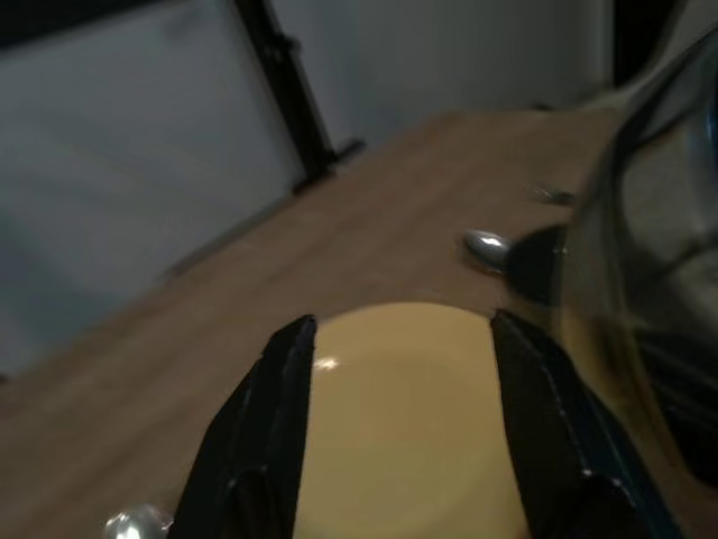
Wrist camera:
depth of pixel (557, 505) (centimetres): 7
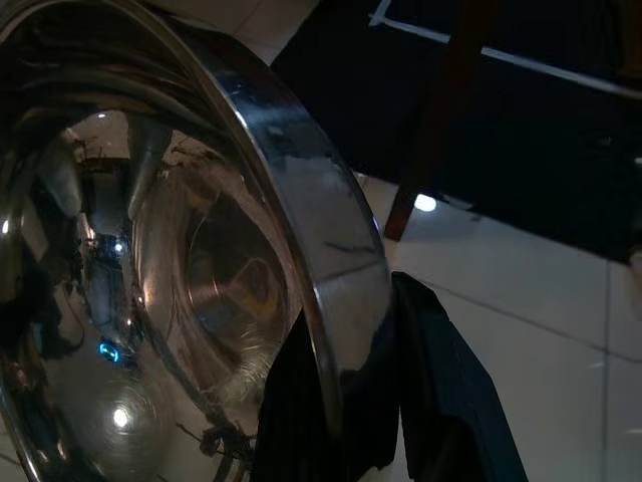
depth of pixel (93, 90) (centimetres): 13
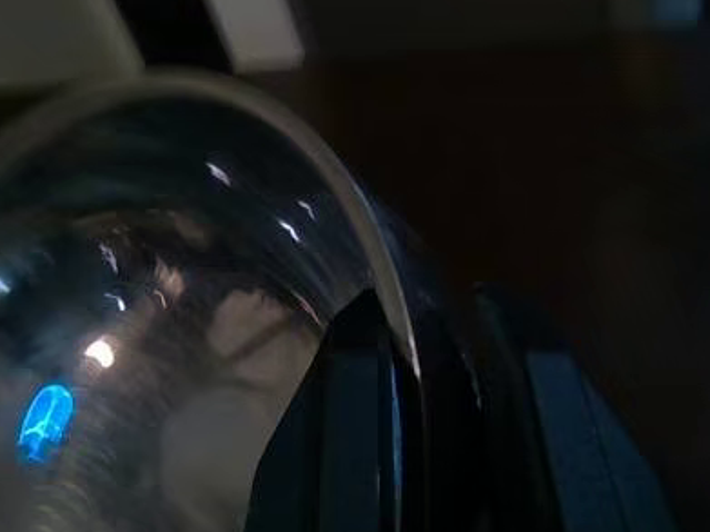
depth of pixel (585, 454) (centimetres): 7
